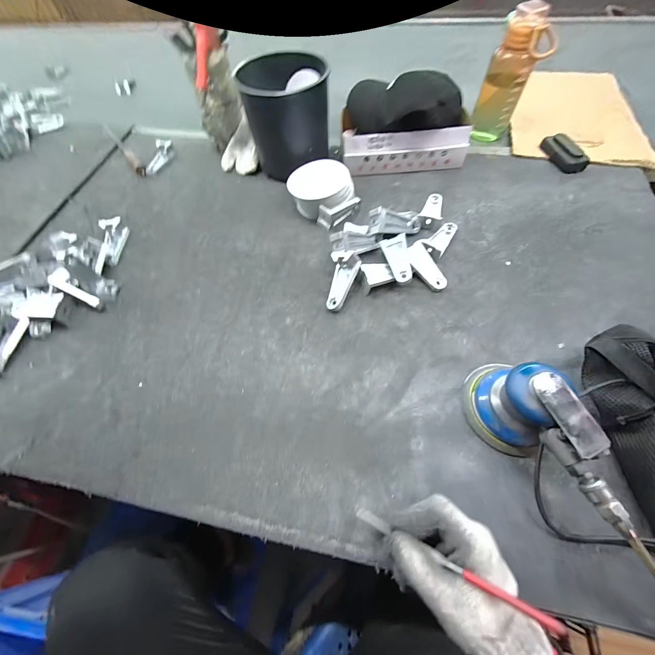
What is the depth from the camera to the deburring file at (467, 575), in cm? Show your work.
Opposite edges: (356, 509), (568, 635)
Real size across the view ≈ 22.5 cm
Size in pixels = √((568 − 356)² + (635 − 509)²) = 247 px
Focal length ≈ 290 px
Distance from the camera = focal length × real size ÷ size in pixels = 290 × 22.5 ÷ 247 = 26.4 cm
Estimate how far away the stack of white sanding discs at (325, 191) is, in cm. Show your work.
Opposite edges: (294, 202), (348, 169)
Real size across the view ≈ 12.7 cm
Size in pixels = √((348 − 294)² + (202 − 169)²) = 63 px
Distance from the camera = focal length × real size ÷ size in pixels = 290 × 12.7 ÷ 63 = 58.5 cm
